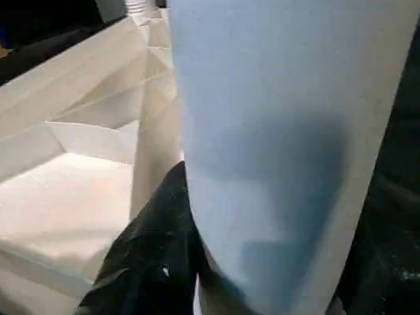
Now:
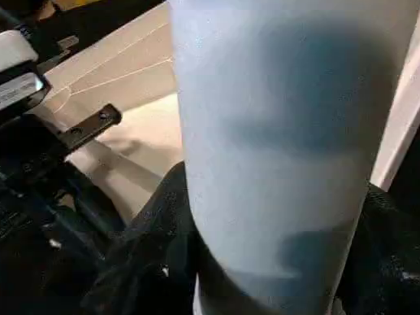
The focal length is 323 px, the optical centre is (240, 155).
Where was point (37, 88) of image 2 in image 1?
out of view
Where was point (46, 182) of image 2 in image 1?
out of view
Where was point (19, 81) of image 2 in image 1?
out of view
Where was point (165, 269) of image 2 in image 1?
on the gripper
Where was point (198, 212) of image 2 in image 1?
on the gripper
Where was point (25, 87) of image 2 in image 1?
out of view
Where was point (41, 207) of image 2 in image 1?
out of view
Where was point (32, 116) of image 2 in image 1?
out of view
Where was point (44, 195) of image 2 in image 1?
out of view
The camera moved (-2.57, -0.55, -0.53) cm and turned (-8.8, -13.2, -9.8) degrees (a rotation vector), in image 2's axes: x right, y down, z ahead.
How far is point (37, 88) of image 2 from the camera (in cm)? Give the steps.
Match in image 1: out of view, so can't triangulate
Depth by eye ≈ 15.6 cm
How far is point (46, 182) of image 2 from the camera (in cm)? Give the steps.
Match in image 1: out of view, so can't triangulate
Depth by eye ≈ 19.9 cm
